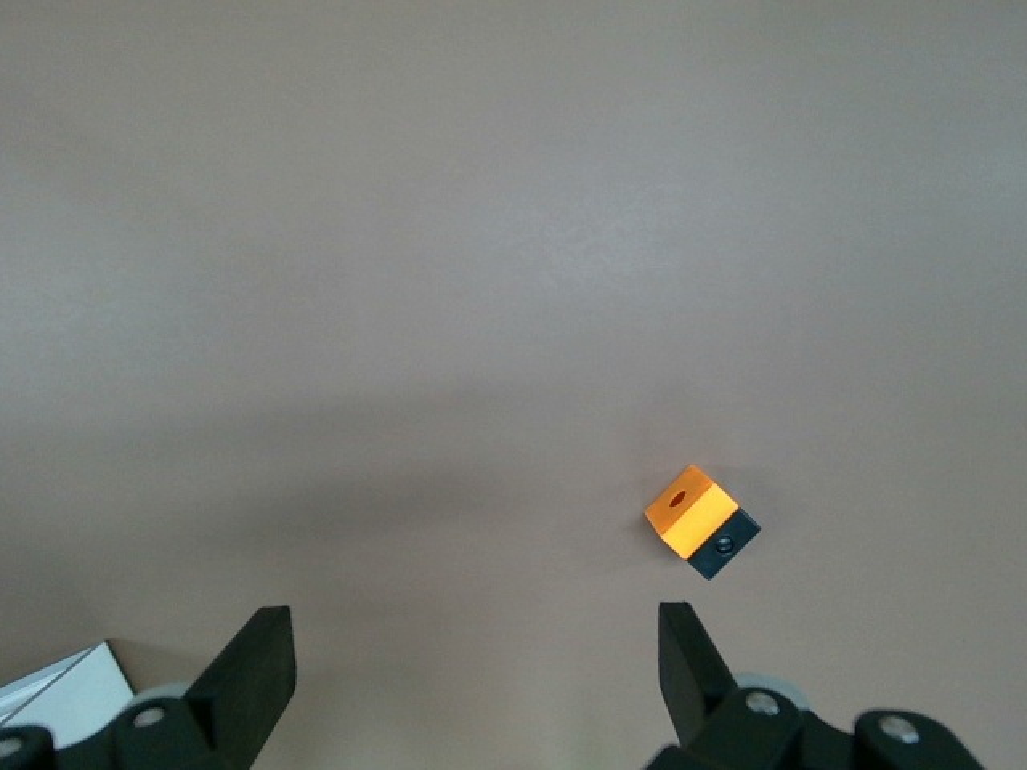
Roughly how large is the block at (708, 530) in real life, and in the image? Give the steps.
Real span ~ 9.2 cm
Endpoints: (666, 488), (734, 556)
Span in the image = sqrt((734 - 666)**2 + (556 - 488)**2) = 96 px
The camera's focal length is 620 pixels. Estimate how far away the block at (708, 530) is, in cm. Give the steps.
Distance from the camera = focal length * real span / span in the image = 620 * 9.2 / 96 = 59.4 cm
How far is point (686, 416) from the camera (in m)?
0.634
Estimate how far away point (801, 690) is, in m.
0.676
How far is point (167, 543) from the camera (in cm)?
64.5
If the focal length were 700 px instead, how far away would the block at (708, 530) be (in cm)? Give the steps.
Distance from the camera = focal length * real span / span in the image = 700 * 9.2 / 96 = 67.1 cm
